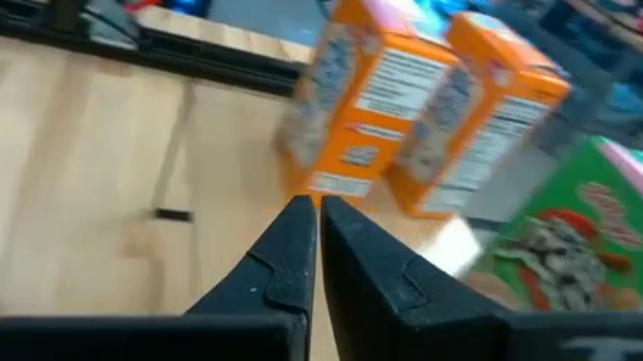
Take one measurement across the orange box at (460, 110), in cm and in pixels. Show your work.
True span ≈ 12.6 cm
Edge pixels: (390, 188), (524, 41)
Span in the image = √((524 - 390)² + (188 - 41)²) = 199 px
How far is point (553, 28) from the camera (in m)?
3.470
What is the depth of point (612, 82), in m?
2.963
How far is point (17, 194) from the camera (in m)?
0.395
